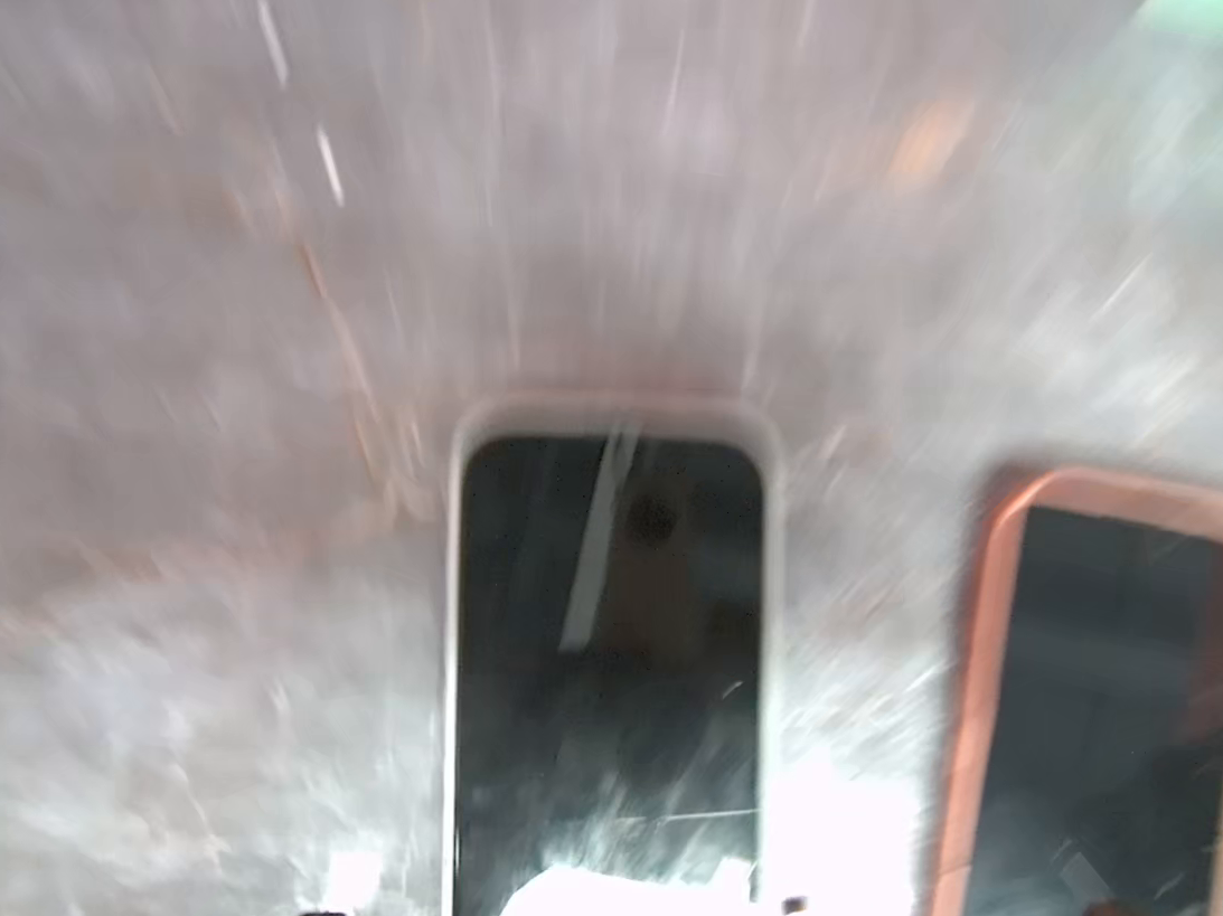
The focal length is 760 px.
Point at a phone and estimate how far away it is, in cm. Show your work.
Pixel: (607, 523)
Opposite edges: (452, 763), (759, 770)
Size in pixels = sqrt((759 - 452)^2 + (770 - 763)^2) = 307 px
True size ≈ 7.2 cm
Distance from the camera = focal length * true size / size in pixels = 760 * 7.2 / 307 = 17.8 cm
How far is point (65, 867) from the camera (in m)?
0.17
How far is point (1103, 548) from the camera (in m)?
0.19
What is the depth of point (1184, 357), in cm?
19.5
